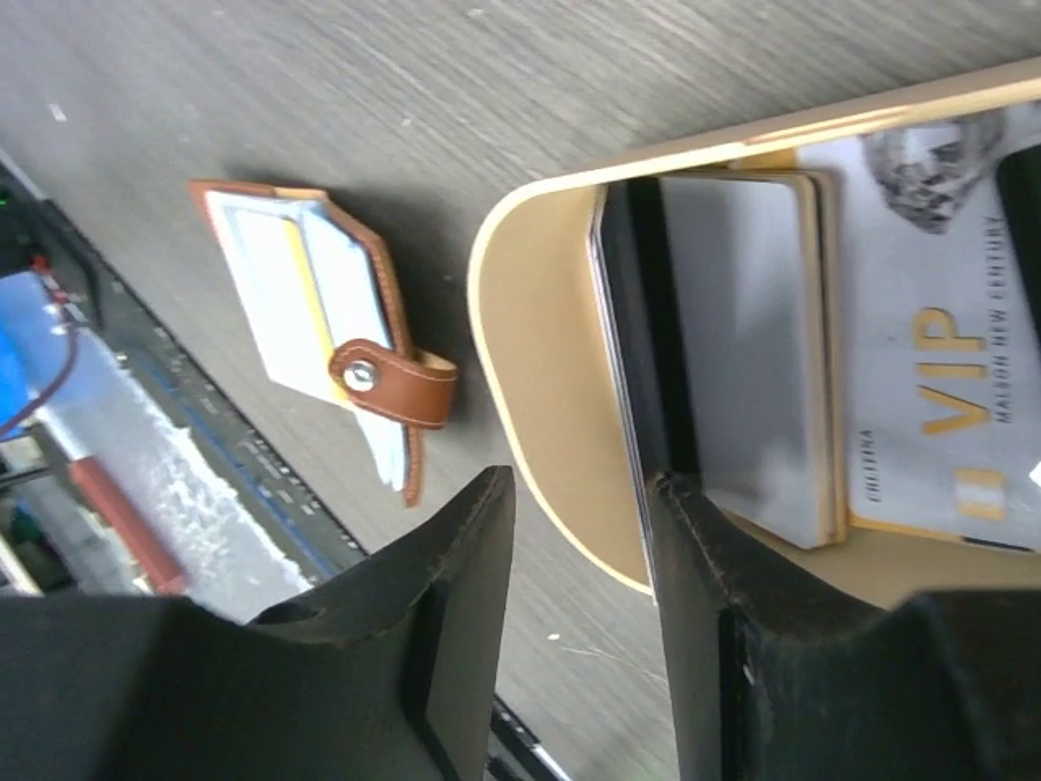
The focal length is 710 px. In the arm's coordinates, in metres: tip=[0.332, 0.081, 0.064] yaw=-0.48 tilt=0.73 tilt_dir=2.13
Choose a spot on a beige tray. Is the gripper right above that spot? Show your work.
Beige tray: at (539, 326)
Where the gripper would land: (685, 401)
Offset right in the picture ≈ -0.035 m
Offset up in the picture ≈ 0.017 m
Picture right, in the arm's axes = (cos(yaw), sin(yaw)) = (cos(-0.48), sin(-0.48)) = (0.887, -0.462)
Picture up, in the arm's axes = (-sin(yaw), cos(yaw)) = (0.462, 0.887)
Move = offset right × picture right + offset up × picture up = -0.035 × (0.887, -0.462) + 0.017 × (0.462, 0.887) = (-0.023, 0.031) m
Target = tip + move = (0.332, 0.081) + (-0.023, 0.031) = (0.309, 0.112) m
Length of the move = √((-0.023)² + 0.031²) = 0.039 m
Lined up (within 0.02 m)? 0.039 ≥ 0.02, so no
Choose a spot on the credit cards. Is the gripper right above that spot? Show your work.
Credit cards: at (742, 342)
Where the gripper would land: (685, 401)
Offset right in the picture ≈ 0.013 m
Offset up in the picture ≈ 0.020 m
Picture right, in the arm's axes = (cos(yaw), sin(yaw)) = (cos(-0.48), sin(-0.48)) = (0.887, -0.462)
Picture up, in the arm's axes = (-sin(yaw), cos(yaw)) = (0.462, 0.887)
Move = offset right × picture right + offset up × picture up = 0.013 × (0.887, -0.462) + 0.020 × (0.462, 0.887) = (0.021, 0.012) m
Target = tip + move = (0.332, 0.081) + (0.021, 0.012) = (0.353, 0.093) m
Length of the move = √(0.021² + 0.012²) = 0.024 m
Lined up (within 0.02 m)? 0.024 ≥ 0.02, so no
